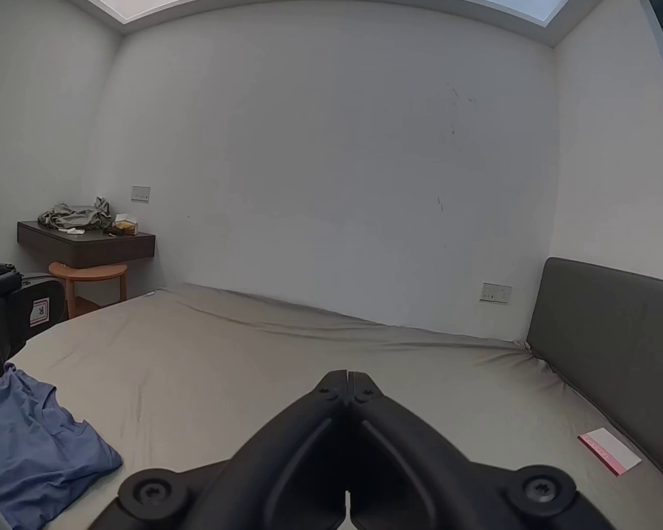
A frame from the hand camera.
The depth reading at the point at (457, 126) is 1.24 metres.
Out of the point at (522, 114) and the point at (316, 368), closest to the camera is the point at (316, 368).
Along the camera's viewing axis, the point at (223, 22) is 1.33 metres out.
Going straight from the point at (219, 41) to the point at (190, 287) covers 1.56 metres.
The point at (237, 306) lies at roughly 1.33 metres from the camera.
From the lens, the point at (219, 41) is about 1.35 metres away.
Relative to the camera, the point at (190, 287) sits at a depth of 1.49 metres.
